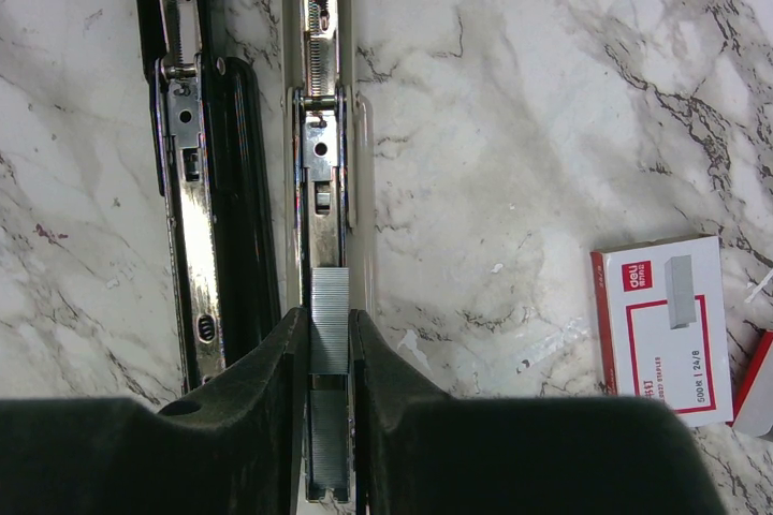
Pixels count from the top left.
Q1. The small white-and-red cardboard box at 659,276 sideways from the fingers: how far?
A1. right: 11 cm

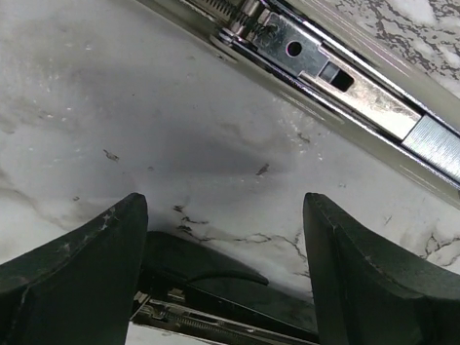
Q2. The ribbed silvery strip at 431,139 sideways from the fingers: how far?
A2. right: 7 cm

